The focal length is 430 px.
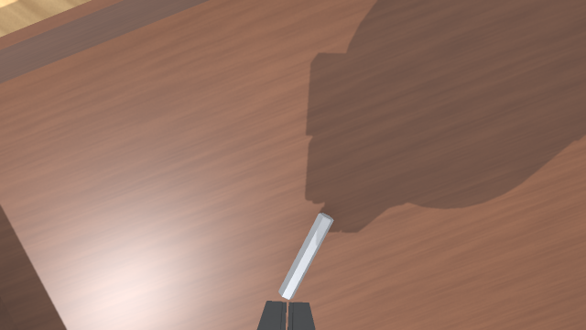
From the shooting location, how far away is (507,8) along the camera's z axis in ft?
0.528

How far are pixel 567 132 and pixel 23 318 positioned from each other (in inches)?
9.31

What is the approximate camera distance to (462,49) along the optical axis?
16.3cm

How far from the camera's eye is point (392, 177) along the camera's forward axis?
172mm

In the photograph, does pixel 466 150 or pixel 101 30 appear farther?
pixel 466 150

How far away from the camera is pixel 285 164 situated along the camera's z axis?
0.170 metres

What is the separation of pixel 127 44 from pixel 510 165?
157mm

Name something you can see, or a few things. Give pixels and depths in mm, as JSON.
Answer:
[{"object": "tray", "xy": [280, 131], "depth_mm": 168}]

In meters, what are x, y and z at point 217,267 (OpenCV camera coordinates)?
(-0.031, 0.043, 0.178)

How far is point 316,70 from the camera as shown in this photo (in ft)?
0.537

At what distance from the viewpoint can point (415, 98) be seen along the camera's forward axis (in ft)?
0.547

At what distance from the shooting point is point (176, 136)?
0.549 ft

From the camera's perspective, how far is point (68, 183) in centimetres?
17.0

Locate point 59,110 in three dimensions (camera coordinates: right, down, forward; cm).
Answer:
(-9.0, -2.1, 16.4)

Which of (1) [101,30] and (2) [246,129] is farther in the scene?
(2) [246,129]

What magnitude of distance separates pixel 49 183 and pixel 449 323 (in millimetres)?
176

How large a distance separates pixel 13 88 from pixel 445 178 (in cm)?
17.2
